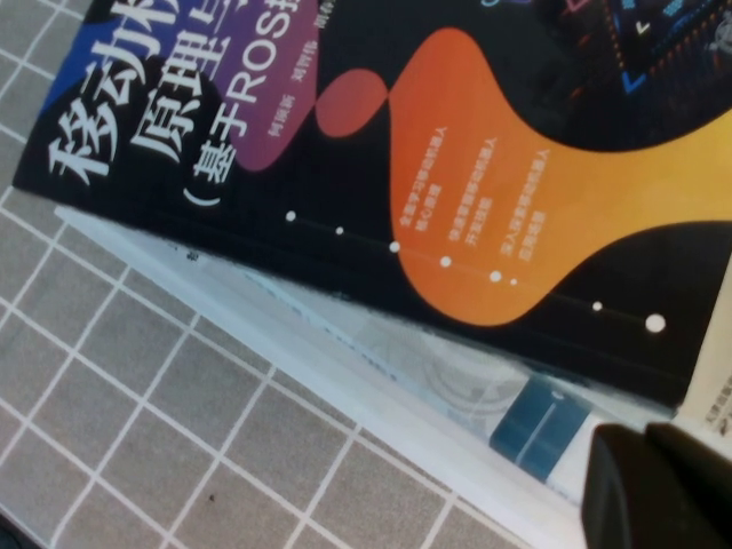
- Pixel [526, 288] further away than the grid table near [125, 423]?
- no
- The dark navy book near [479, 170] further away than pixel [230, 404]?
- no
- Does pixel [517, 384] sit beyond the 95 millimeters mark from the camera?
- yes
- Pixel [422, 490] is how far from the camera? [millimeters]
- about 276 millimeters
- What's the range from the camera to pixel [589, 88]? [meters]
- about 0.211 meters
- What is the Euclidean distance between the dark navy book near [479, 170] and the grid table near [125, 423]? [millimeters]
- about 202 millimeters
